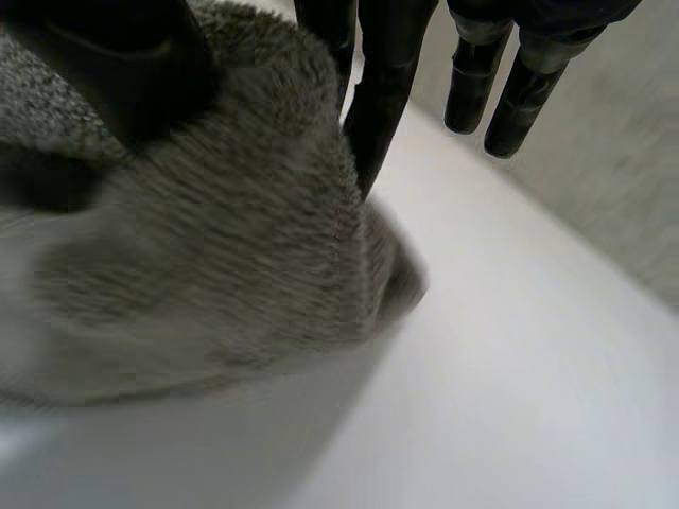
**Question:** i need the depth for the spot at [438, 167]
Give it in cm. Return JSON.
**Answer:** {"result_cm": 49.7}

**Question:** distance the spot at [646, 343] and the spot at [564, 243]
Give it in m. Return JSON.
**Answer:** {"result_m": 0.155}

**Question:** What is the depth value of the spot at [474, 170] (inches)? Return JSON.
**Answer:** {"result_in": 22.1}

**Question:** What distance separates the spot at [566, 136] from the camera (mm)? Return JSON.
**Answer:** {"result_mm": 542}

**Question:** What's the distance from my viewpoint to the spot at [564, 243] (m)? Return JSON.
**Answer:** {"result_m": 0.538}

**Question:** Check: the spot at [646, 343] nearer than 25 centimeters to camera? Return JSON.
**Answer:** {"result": false}

